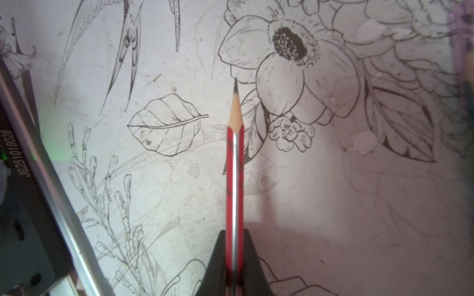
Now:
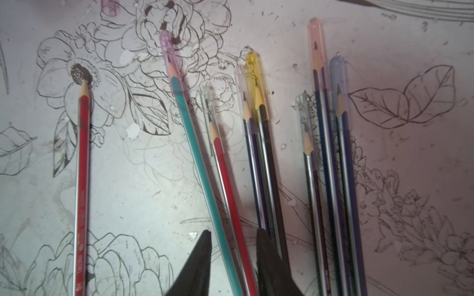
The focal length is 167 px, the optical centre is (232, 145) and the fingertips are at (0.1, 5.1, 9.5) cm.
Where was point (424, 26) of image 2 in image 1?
out of view
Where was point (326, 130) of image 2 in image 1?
out of view
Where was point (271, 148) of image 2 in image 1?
out of view
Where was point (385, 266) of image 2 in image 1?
out of view
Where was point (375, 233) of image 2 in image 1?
out of view
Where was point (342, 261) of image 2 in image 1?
out of view
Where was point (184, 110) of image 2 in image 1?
out of view
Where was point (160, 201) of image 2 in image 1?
[397, 259]
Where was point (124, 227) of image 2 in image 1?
[325, 277]
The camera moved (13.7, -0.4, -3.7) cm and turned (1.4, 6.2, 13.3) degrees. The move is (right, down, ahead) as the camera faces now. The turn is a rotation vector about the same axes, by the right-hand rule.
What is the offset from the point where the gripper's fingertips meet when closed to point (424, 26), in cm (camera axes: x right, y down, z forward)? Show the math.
Match in image 1: out of view, so can't triangulate
Depth ≈ 11.1 cm
Right of the camera ≈ 12.8 cm
Down from the camera ≈ -7.4 cm
From the fingertips = (right, down, depth) − fingertips = (12.8, -7.4, 11.1) − (0.1, 5.1, 9.5) = (12.7, -12.5, 1.6) cm
Between the fingers? no
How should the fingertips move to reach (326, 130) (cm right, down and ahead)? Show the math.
Match in image 1: out of view, so can't triangulate
Depth ≈ 10.9 cm
Right of the camera = (x − centre x) × depth ÷ focal length = (326 − 232) × 10.9 ÷ 167 = 6.1 cm
Down from the camera = (y − centre y) × depth ÷ focal length = (130 − 145) × 10.9 ÷ 167 = -1.0 cm
From the fingertips = (right, down, depth) − fingertips = (6.1, -1.0, 10.9) − (0.1, 5.1, 9.5) = (6.0, -6.1, 1.4) cm
Between the fingers? no
